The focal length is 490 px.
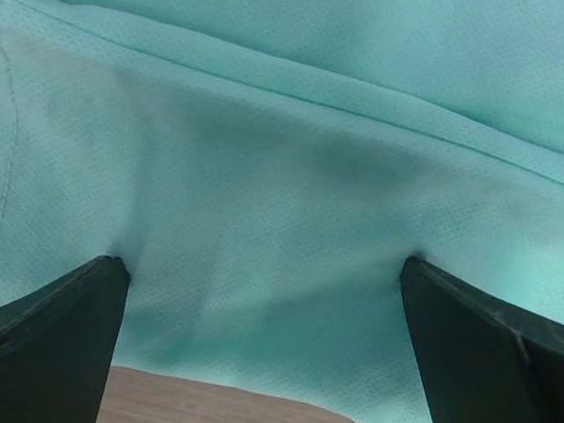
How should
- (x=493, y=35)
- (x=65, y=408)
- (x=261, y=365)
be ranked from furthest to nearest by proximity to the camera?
(x=261, y=365) → (x=493, y=35) → (x=65, y=408)

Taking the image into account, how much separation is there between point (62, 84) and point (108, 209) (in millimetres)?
37

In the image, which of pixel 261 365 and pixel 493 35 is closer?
pixel 493 35

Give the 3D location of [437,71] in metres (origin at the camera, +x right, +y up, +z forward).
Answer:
(0.043, 0.039, 0.135)

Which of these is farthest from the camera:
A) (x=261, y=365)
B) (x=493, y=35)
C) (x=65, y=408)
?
(x=261, y=365)

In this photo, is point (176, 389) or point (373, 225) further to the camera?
point (176, 389)

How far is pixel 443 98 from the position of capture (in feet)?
0.449

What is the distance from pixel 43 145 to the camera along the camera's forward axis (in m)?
0.134

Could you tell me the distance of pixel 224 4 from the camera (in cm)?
12.7

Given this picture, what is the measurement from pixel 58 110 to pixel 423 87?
0.101m

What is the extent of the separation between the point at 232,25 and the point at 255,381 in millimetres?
109

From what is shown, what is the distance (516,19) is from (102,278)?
0.132m

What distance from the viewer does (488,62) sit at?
0.134 metres

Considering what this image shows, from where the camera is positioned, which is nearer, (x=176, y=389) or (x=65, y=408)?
(x=65, y=408)

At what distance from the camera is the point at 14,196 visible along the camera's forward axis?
136 millimetres

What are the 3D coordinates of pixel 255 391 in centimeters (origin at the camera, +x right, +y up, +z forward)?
(-0.9, -5.9, 15.7)

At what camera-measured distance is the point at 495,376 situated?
91 millimetres

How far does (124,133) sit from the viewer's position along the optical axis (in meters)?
0.134

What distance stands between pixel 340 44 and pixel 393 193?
45 millimetres

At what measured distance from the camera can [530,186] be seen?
142mm

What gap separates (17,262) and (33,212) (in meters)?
0.016

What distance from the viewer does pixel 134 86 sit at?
128mm

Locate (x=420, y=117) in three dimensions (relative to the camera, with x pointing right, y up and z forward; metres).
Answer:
(0.038, 0.026, 0.135)
